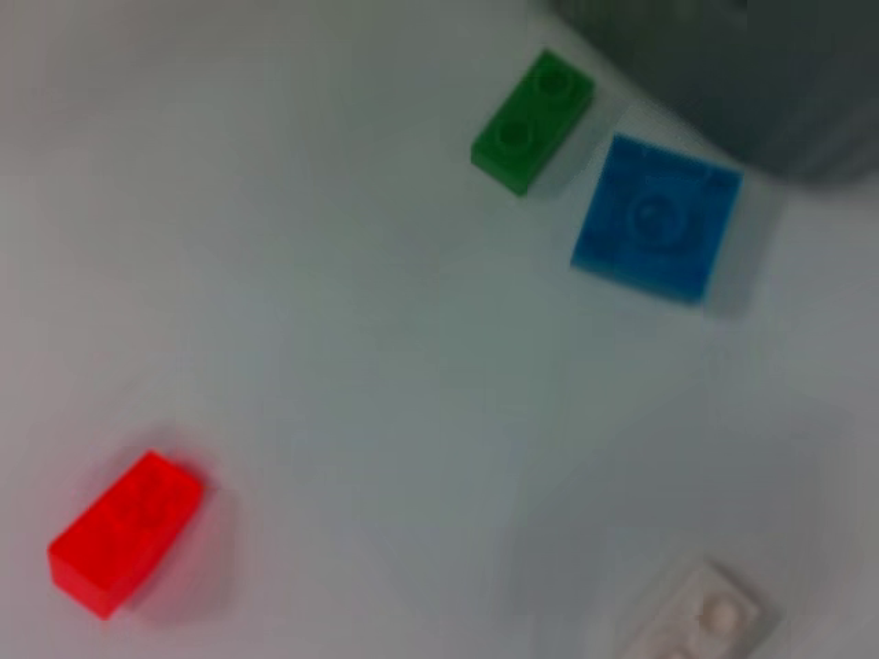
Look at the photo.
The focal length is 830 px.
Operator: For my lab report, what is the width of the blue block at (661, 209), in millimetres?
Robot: around 32 mm
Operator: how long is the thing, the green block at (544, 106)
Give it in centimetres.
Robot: around 3.3 cm
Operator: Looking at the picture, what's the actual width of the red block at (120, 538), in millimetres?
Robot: around 20 mm
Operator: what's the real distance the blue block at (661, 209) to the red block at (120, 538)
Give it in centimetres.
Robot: around 14.6 cm
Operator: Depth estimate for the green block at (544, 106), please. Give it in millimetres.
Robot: around 208 mm
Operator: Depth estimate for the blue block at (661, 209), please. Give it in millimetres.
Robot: around 204 mm
